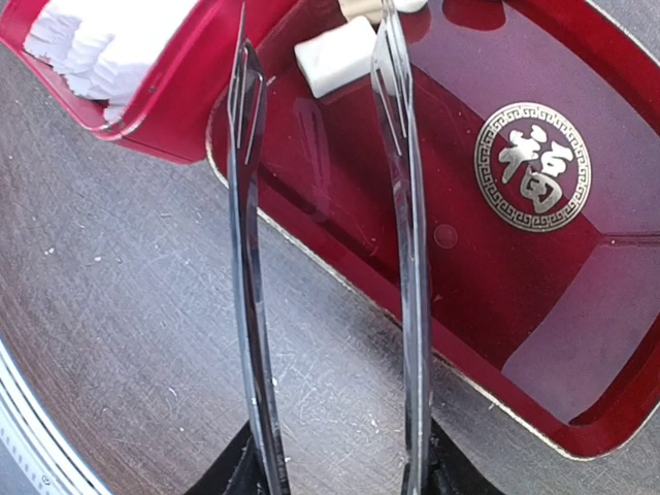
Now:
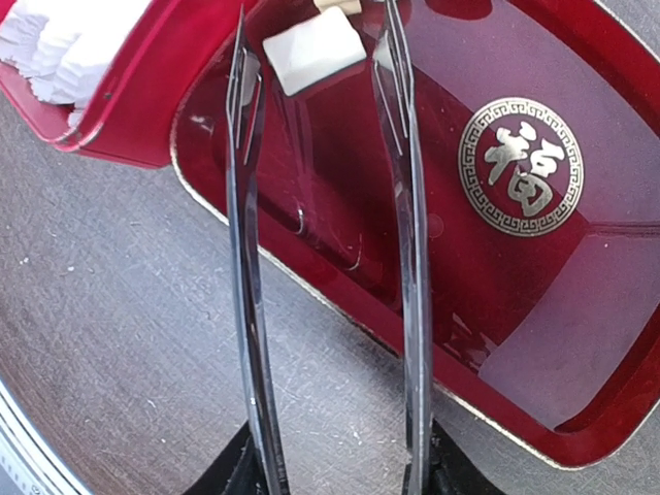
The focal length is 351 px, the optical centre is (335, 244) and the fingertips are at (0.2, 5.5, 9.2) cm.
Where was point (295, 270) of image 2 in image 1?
[322, 258]
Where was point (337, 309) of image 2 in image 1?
[361, 295]
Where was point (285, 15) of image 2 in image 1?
[314, 23]
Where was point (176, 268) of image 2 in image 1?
[205, 258]
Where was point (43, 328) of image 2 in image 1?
[66, 317]
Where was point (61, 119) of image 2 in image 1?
[97, 113]
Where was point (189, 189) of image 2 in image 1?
[223, 180]
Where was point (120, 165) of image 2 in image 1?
[153, 159]
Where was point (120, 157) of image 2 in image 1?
[157, 149]
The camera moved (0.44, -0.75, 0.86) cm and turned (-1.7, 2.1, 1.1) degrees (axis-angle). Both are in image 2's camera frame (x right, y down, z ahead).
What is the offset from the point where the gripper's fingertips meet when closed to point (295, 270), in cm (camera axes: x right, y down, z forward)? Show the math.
In image 1: (322, 258)
Lens distortion: small
Corrected for the turn = (322, 258) rotated by (1.7, -2.1, -1.1) degrees = (309, 248)
Parallax in y = 248 - 270 = -22 px
Pixels from centre = 248 - 244 = 4 px
Depth = (focal length × move down - pixels from centre × move ahead) / parallax = (351 × (-0.75) - 4 × 0.86) / (-22) = (-263.25 - 3.44) / (-22) = -266.69 / (-22) = 12.1 cm
Right of the camera = (x - centre x) × depth / focal length = (295 - 335) × 12.1 / 351 = -1.4 cm
Down from the camera = (y - centre y) × depth / focal length = (270 - 244) × 12.1 / 351 = 0.9 cm
Offset = (right, down, depth) - fingertips = (-1.4, 0.9, 12.1) - (0.2, 5.5, 9.2) = (-1.6, -4.6, 2.9) cm
Between the fingers? no
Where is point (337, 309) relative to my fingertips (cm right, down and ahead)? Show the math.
In image 1: (361, 295)
Lens distortion: small
Corrected for the turn = (361, 295) rotated by (1.7, -2.1, -1.1) degrees = (349, 284)
Parallax in y = 284 - 309 = -25 px
Pixels from centre = 284 - 244 = 40 px
Depth = (focal length × move down - pixels from centre × move ahead) / parallax = (351 × (-0.75) - 40 × 0.86) / (-25) = (-263.25 - 34.4) / (-25) = -297.65 / (-25) = 11.9 cm
Right of the camera = (x - centre x) × depth / focal length = (337 - 335) × 11.9 / 351 = 0.1 cm
Down from the camera = (y - centre y) × depth / focal length = (309 - 244) × 11.9 / 351 = 2.2 cm
Offset = (right, down, depth) - fingertips = (0.1, 2.2, 11.9) - (0.2, 5.5, 9.2) = (-0.1, -3.3, 2.7) cm
Between the fingers? no
